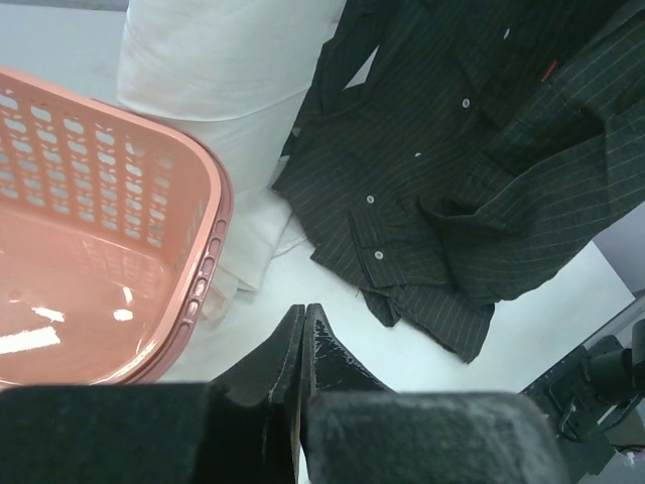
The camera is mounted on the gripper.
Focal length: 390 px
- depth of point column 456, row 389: 0.474 metres
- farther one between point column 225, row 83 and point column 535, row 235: point column 535, row 235
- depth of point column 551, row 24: 0.403 metres
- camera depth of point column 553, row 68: 0.415 metres
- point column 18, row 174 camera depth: 0.337 metres
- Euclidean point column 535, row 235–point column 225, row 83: 0.319 metres
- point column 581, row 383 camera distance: 0.537 metres
